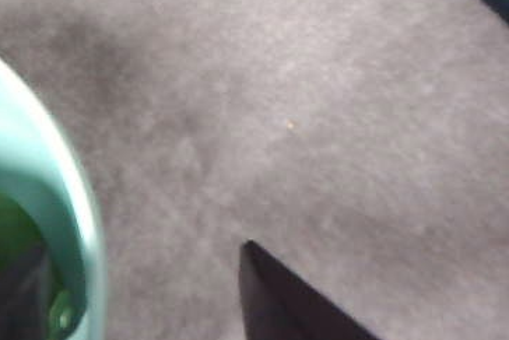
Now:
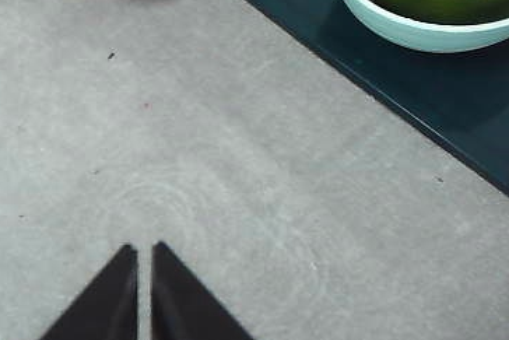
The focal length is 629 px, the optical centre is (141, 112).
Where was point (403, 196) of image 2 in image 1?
[450, 156]
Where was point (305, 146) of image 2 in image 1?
[261, 47]
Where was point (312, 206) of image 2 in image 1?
[270, 174]
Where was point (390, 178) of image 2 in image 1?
[428, 117]
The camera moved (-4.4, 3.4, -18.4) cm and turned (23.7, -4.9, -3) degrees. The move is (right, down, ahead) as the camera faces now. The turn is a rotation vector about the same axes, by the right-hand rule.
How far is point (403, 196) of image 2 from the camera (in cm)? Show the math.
In image 1: (450, 156)
Lens distortion: small
Without the rotation = (450, 156) rotated by (-23.7, 4.9, 3) degrees = (558, 475)
Shift in y = 475 - 196 = 279 px
Pixels from centre = 475 - 112 = 363 px
Depth = (focal length * move down - pixels from centre * move ahead) / shift = (629 * 3.4 - 363 * (-18.4)) / 279 = (2138.6 - (-6679.2)) / 279 = 8817.8 / 279 = 31.6 cm
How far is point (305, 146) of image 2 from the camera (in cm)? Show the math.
In image 1: (261, 47)
Lens distortion: small
Without the rotation = (261, 47) rotated by (-23.7, 4.9, 3) degrees = (322, 324)
Shift in y = 324 - 146 = 178 px
Pixels from centre = 324 - 112 = 212 px
Depth = (focal length * move down - pixels from centre * move ahead) / shift = (629 * 3.4 - 212 * (-18.4)) / 178 = (2138.6 - (-3900.8)) / 178 = 6039.4 / 178 = 33.9 cm
